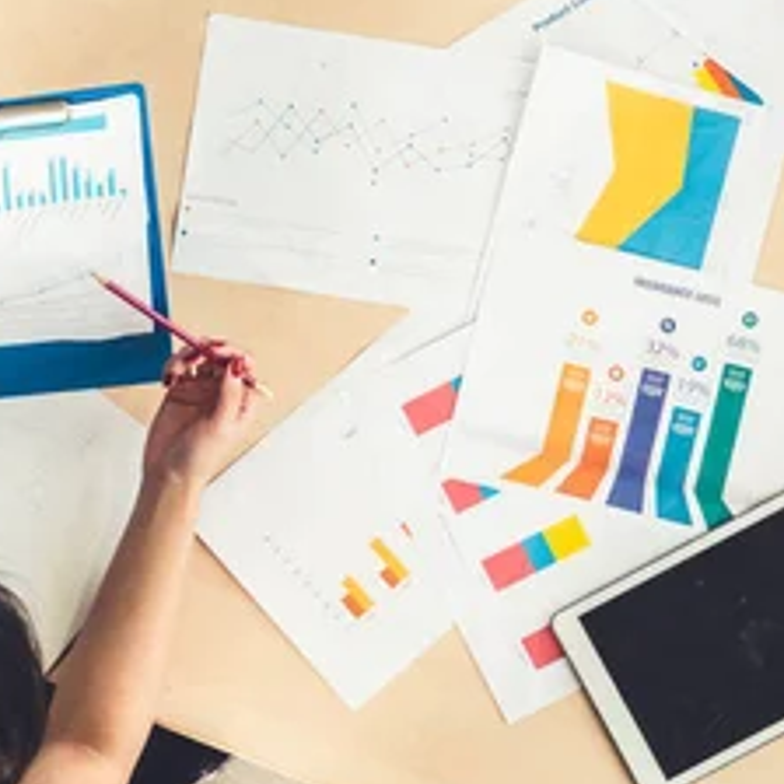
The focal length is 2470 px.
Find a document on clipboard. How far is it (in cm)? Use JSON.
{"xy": [12, 243], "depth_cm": 193.8}
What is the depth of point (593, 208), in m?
1.97
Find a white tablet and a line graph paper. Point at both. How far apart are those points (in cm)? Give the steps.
White tablet: at (729, 642), depth ≈ 192.6 cm
Line graph paper: at (344, 162), depth ≈ 197.3 cm
Difference in the image plane ≈ 48.8 cm
Depth difference = 197.3 − 192.6 = 4.7 cm
Distance = √(difference in the image plane² + depth difference²) = √(48.8² + 4.7²) = 49.0 cm
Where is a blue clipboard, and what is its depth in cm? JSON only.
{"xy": [19, 355], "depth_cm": 195.4}
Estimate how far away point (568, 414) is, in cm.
196.3
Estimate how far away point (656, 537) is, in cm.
195.5
